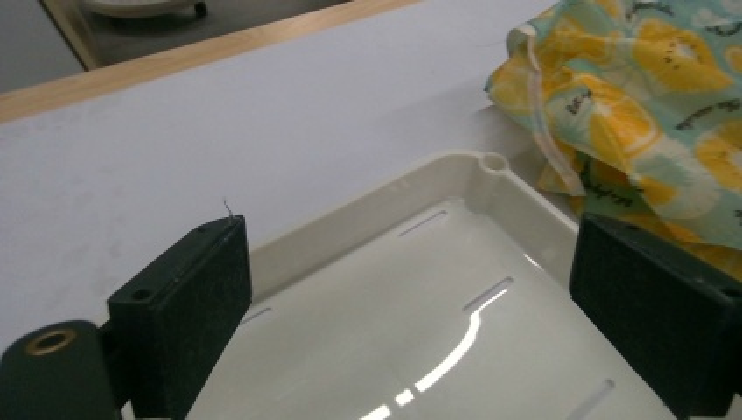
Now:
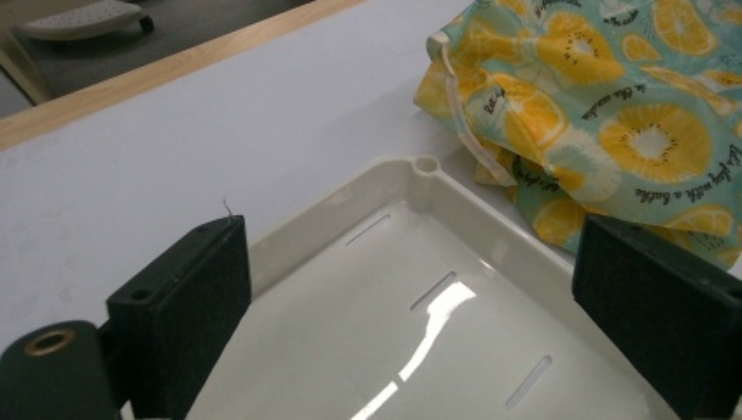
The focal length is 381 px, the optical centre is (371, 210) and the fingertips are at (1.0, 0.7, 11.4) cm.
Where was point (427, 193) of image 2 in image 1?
[490, 192]
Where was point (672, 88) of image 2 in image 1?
out of view
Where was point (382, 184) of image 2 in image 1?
[442, 179]
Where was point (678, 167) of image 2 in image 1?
out of view
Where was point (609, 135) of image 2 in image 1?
[707, 149]
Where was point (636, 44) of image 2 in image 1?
[739, 57]
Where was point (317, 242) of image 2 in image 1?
[369, 230]
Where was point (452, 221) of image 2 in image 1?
[514, 224]
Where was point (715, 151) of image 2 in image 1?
out of view
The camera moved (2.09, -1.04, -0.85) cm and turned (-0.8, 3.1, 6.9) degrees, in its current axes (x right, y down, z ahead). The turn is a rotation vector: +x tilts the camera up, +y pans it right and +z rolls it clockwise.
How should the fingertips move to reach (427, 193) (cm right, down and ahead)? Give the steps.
In image 1: (490, 192)
Lens distortion: small
Corrected for the turn = (490, 192) rotated by (0.8, -3.1, -6.9) degrees = (465, 174)
Shift in x = 465 - 427 = 38 px
Pixels from centre = 465 - 371 = 94 px
Depth = (focal length * move right - pixels from centre * move ahead) / shift = (381 * 2.09 - 94 * (-0.85)) / 38 = (796.29 - (-79.9)) / 38 = 876.19 / 38 = 23.1 cm
Right of the camera = (x - centre x) * depth / focal length = (427 - 371) * 23.1 / 381 = 3.4 cm
Down from the camera = (y - centre y) * depth / focal length = (193 - 210) * 23.1 / 381 = -1.0 cm
Offset = (right, down, depth) - fingertips = (3.4, -1.0, 23.1) - (1.0, 0.7, 11.4) = (2.4, -1.7, 11.7) cm
Would closing now pinch that exact spot? no
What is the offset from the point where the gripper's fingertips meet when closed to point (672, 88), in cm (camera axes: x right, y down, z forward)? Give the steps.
In image 1: out of view, so can't triangulate
Estimated depth ≈ 18.0 cm
Right of the camera ≈ 14.4 cm
Down from the camera ≈ -5.8 cm
Offset = (right, down, depth) - fingertips = (14.4, -5.8, 18.0) - (1.0, 0.7, 11.4) = (13.4, -6.5, 6.6) cm
Would closing now pinch that exact spot? no
